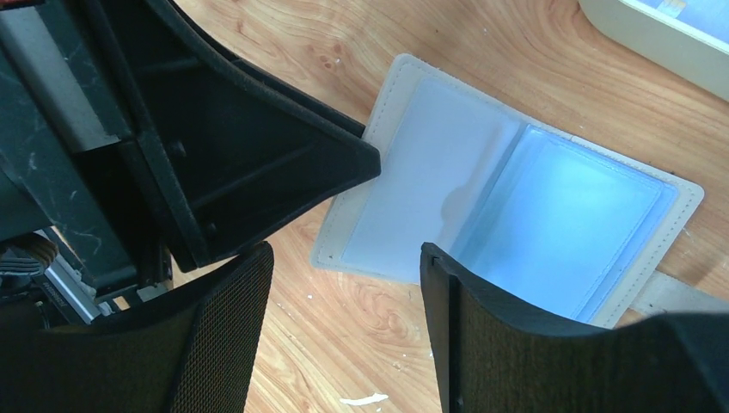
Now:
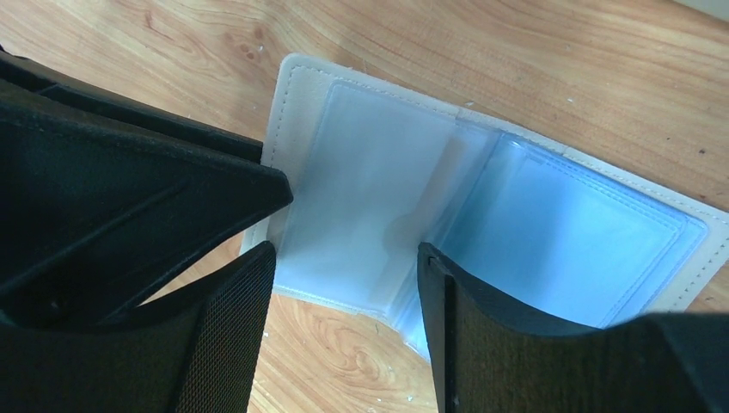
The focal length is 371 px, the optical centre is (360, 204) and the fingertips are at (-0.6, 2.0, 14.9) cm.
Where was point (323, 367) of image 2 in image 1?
[358, 326]
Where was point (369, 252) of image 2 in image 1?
[422, 222]
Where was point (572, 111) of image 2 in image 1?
[581, 134]
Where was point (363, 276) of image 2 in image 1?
[408, 246]
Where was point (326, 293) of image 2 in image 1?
[369, 266]
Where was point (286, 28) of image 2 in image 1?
[362, 48]
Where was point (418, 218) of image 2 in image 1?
[468, 190]
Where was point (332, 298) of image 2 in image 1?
[373, 270]
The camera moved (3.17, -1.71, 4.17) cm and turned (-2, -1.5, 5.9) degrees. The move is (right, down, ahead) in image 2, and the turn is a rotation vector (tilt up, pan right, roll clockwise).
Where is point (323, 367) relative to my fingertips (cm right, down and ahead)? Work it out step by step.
Same point in image 1: (358, 326)
Lens distortion: small
With the camera's turn undone = (358, 326) rotated by (2, 1.5, -5.9) degrees = (379, 311)
Shift in x = 379 − 323 = 56 px
Pixels from centre = 379 − 360 = 19 px
Depth = (focal length × move right − pixels from centre × move ahead) ÷ shift = (371 × 3.17 − 19 × 4.17) ÷ 56 = (1176.07 − 79.23) ÷ 56 = 1096.84 ÷ 56 = 19.6 cm
Right of the camera = (x − centre x) × depth ÷ focal length = (323 − 360) × 19.6 ÷ 371 = -2.0 cm
Down from the camera = (y − centre y) × depth ÷ focal length = (367 − 204) × 19.6 ÷ 371 = 8.6 cm
From the fingertips = (right, down, depth) − fingertips = (-2.0, 8.6, 19.6) − (-0.6, 2.0, 14.9) = (-1.4, 6.6, 4.7) cm
Is that point where the fingertips would close? no
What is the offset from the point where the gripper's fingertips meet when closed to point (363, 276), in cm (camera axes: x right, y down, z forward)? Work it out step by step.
Same point in image 1: (408, 246)
Lens distortion: small
With the camera's turn undone = (408, 246) rotated by (2, 1.5, -5.9) degrees = (421, 227)
Shift in x = 421 − 363 = 58 px
Pixels from centre = 421 − 360 = 61 px
Depth = (focal length × move right − pixels from centre × move ahead) ÷ shift = (371 × 3.17 − 61 × 4.17) ÷ 58 = (1176.07 − 254.37) ÷ 58 = 921.7 ÷ 58 = 15.9 cm
Right of the camera = (x − centre x) × depth ÷ focal length = (363 − 360) × 15.9 ÷ 371 = 0.1 cm
Down from the camera = (y − centre y) × depth ÷ focal length = (276 − 204) × 15.9 ÷ 371 = 3.1 cm
From the fingertips = (right, down, depth) − fingertips = (0.1, 3.1, 15.9) − (-0.6, 2.0, 14.9) = (0.7, 1.1, 1.0) cm
Is that point where the fingertips would close? maybe
